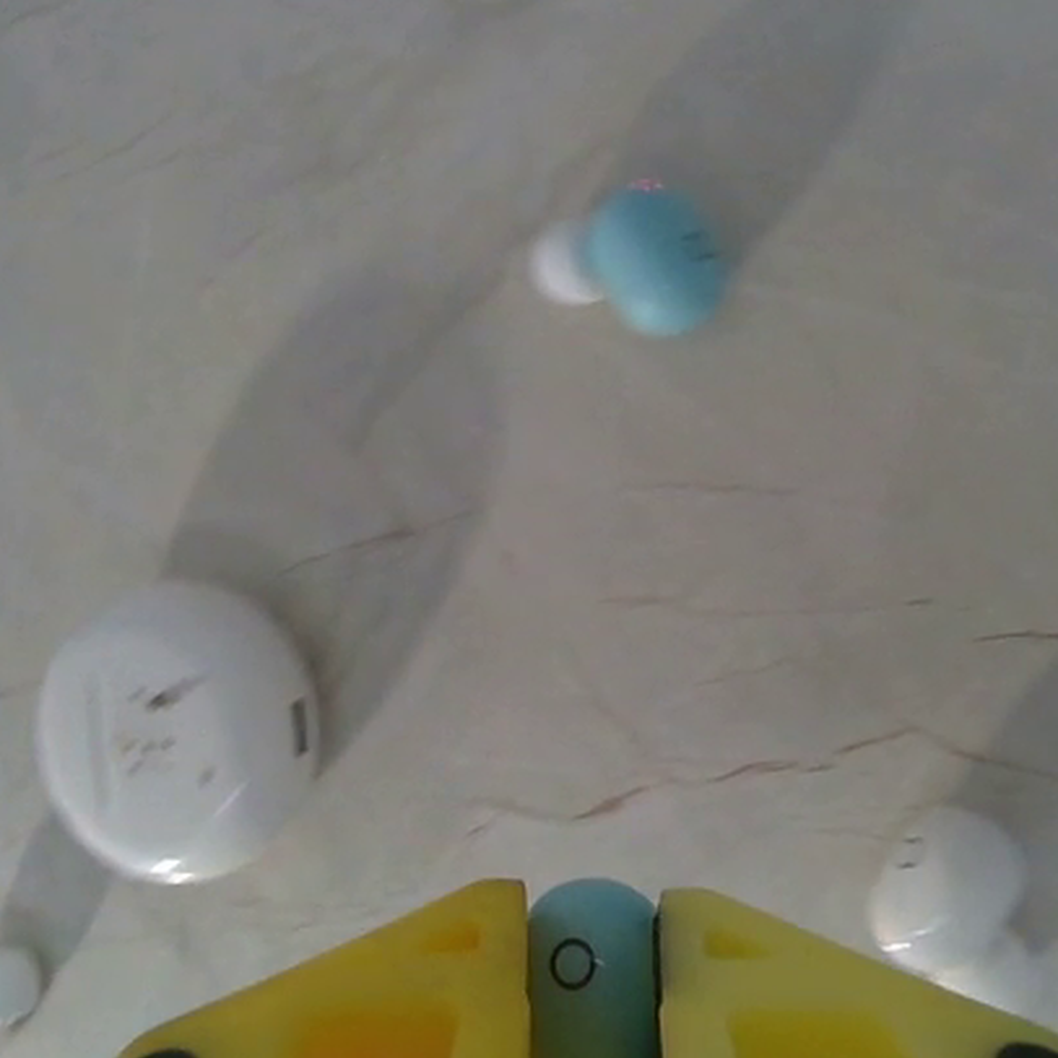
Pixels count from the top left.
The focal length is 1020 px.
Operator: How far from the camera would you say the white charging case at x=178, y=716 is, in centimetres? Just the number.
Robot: 15.7
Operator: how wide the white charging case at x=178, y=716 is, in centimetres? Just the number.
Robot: 4.8
